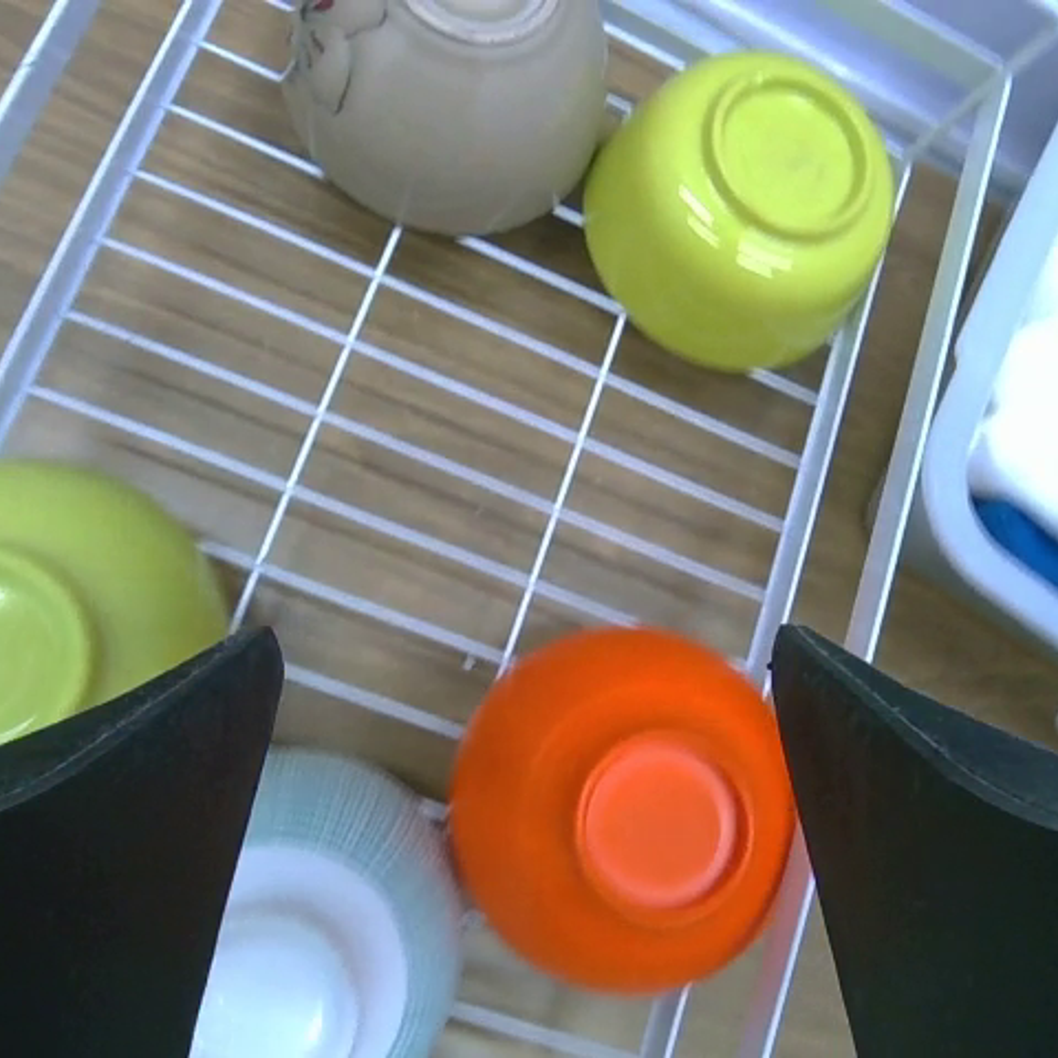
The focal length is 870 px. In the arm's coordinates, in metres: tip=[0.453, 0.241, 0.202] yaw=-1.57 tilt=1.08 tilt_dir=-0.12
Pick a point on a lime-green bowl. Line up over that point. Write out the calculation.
Lime-green bowl: at (739, 197)
Going straight down, the gripper lands at: (434, 678)
Gap right in the picture ≈ 0.084 m
Gap up in the picture ≈ 0.147 m
Picture right, in the arm's axes = (cos(yaw), sin(yaw)) = (cos(-1.57), sin(-1.57)) = (0.001, -1.000)
Picture up, in the arm's axes = (-sin(yaw), cos(yaw)) = (1.000, 0.001)
Move = gap right × picture right + gap up × picture up = 0.084 × (0.001, -1.000) + 0.147 × (1.000, 0.001) = (0.147, -0.084) m
New position = tip + move = (0.453, 0.241) + (0.147, -0.084) = (0.600, 0.157) m
Distance to move = √(0.147² + (-0.084)²) = 0.169 m
Already lined up (within 0.02 m)? 0.169 ≥ 0.02, so no
